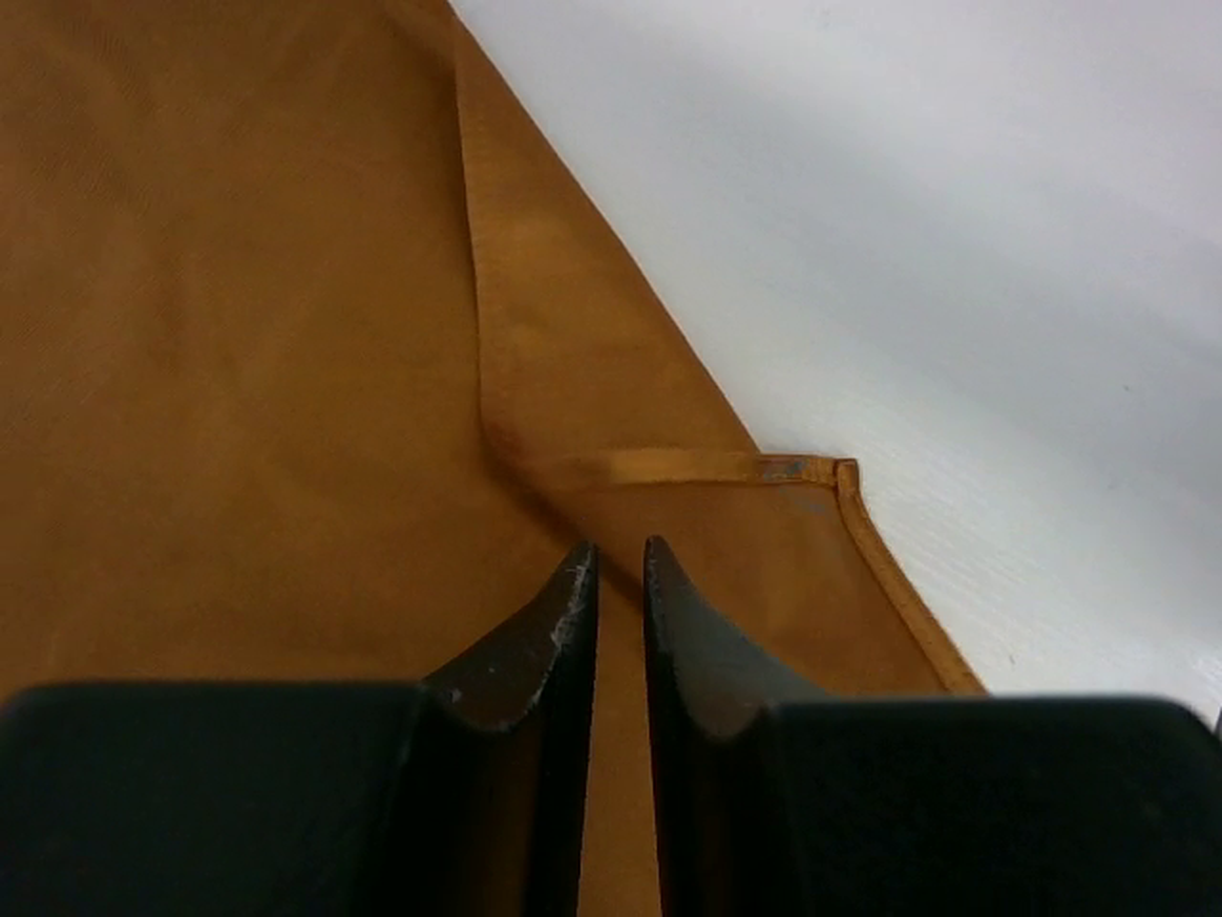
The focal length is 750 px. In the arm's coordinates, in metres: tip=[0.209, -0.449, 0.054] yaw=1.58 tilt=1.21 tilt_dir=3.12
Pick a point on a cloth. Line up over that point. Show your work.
Cloth: at (337, 358)
Where the gripper would land: (601, 588)
Gap right in the image ≈ -0.072 m
Gap up in the image ≈ 0.062 m
Image right, in the arm's axes = (cos(yaw), sin(yaw)) = (cos(1.58), sin(1.58)) = (-0.009, 1.000)
Image up, in the arm's axes = (-sin(yaw), cos(yaw)) = (-1.000, -0.009)
Move = gap right × image right + gap up × image up = -0.072 × (-0.009, 1.000) + 0.062 × (-1.000, -0.009) = (-0.061, -0.073) m
Target = tip + move = (0.209, -0.449) + (-0.061, -0.073) = (0.148, -0.522) m
Distance to move = √((-0.061)² + (-0.073)²) = 0.095 m
Lined up before the move (within 0.02 m)? 0.095 ≥ 0.02, so no
